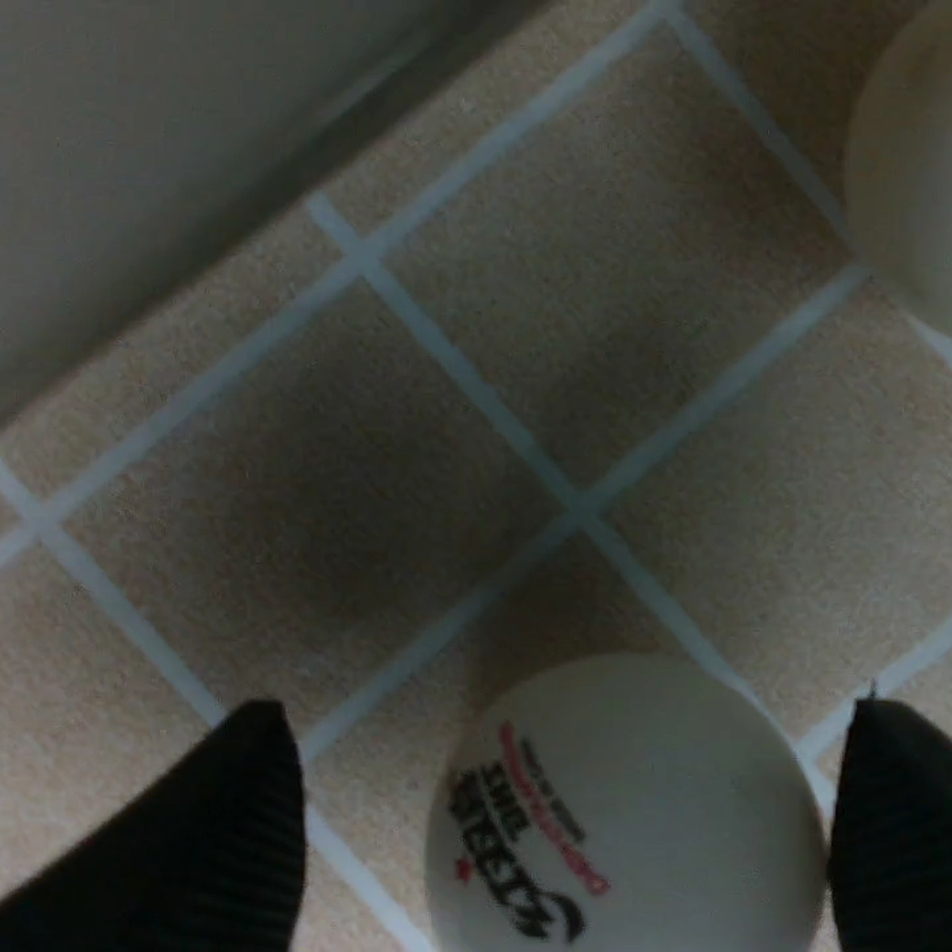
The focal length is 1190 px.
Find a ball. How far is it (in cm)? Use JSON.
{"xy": [624, 821], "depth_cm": 10.6}
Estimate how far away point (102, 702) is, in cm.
13.8
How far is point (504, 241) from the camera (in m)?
0.144
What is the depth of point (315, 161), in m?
0.142
